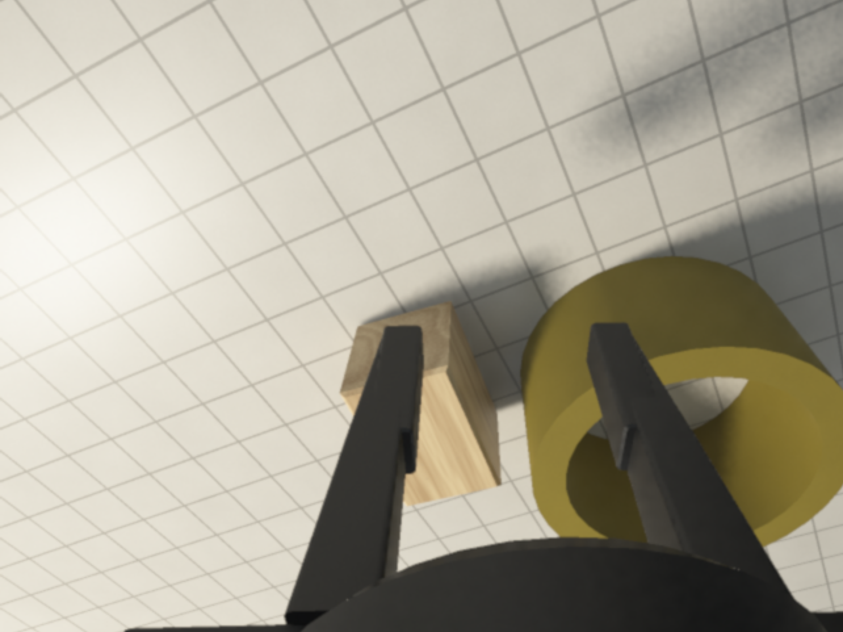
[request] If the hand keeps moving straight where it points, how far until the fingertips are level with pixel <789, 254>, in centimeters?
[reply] 5.8 cm
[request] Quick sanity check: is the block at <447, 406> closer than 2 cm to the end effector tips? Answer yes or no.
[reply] no
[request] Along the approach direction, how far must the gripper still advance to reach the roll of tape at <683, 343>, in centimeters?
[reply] 1.4 cm
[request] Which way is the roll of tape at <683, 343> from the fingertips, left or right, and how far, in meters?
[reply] right by 0.048 m
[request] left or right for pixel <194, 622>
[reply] left
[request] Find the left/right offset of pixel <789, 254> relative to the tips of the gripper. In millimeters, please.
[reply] right by 97 mm
